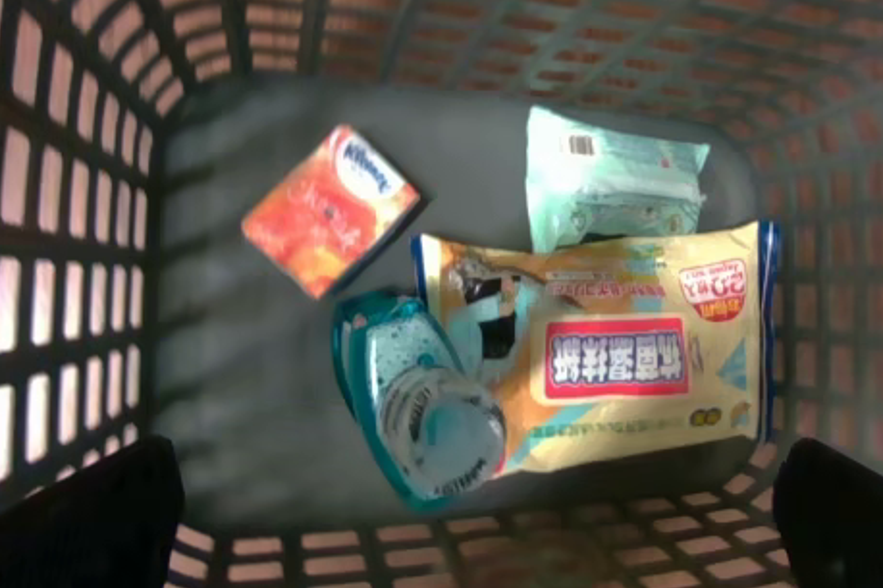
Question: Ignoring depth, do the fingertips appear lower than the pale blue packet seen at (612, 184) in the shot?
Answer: Yes

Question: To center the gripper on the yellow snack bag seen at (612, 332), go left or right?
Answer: Right

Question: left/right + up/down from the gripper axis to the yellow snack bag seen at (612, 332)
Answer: Right by 7.4 centimeters; down by 11.3 centimeters

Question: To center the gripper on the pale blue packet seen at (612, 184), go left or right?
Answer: Right

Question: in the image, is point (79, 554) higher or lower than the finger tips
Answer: Lower

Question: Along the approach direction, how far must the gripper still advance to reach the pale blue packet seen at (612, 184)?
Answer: Around 26.1 centimeters

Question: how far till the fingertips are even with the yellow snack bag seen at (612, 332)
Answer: Around 21.2 centimeters

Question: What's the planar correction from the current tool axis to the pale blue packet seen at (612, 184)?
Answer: Right by 7.7 centimeters; down by 4.7 centimeters

